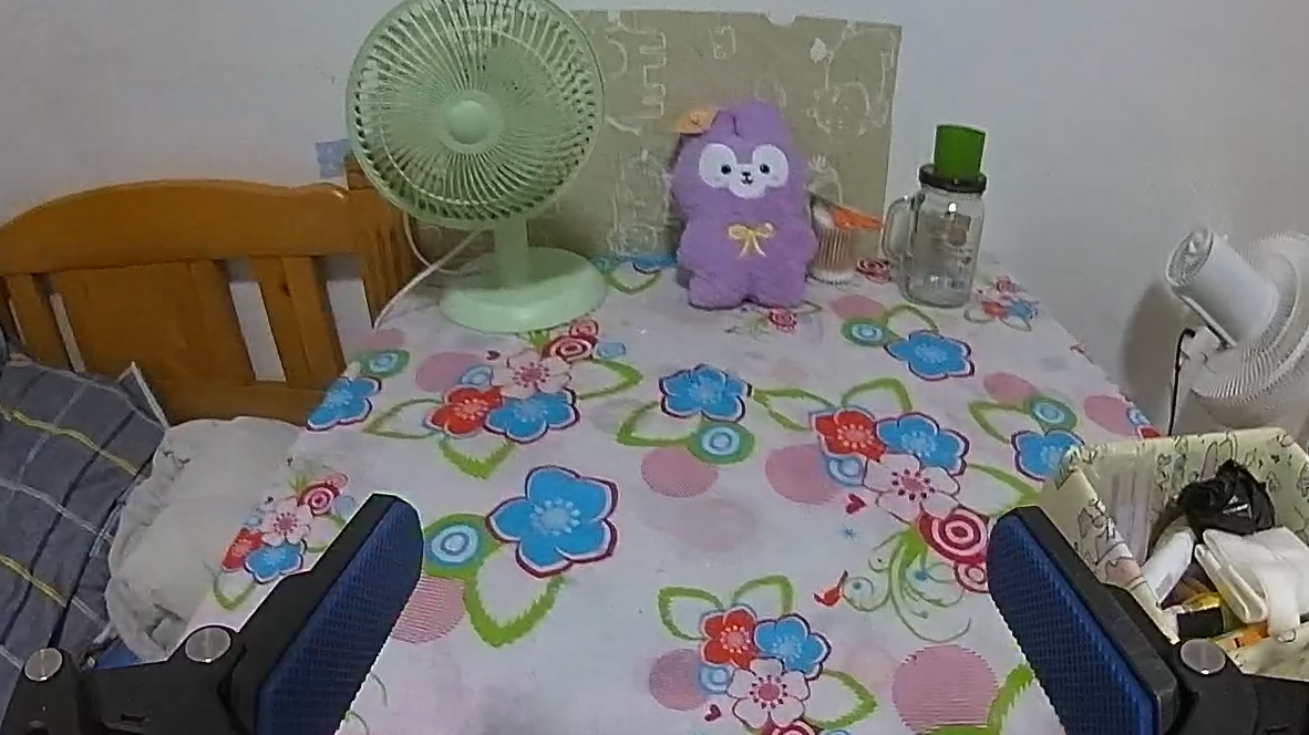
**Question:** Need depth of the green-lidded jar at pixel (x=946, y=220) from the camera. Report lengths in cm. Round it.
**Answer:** 67

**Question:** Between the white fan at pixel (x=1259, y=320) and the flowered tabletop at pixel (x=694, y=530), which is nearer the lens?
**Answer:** flowered tabletop

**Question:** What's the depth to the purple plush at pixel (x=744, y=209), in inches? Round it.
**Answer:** 26

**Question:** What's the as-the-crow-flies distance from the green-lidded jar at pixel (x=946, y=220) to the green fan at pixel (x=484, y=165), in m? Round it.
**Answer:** 0.45

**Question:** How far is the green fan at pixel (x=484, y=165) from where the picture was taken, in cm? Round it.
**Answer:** 52

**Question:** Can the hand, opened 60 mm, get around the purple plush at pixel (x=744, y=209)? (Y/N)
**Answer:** N

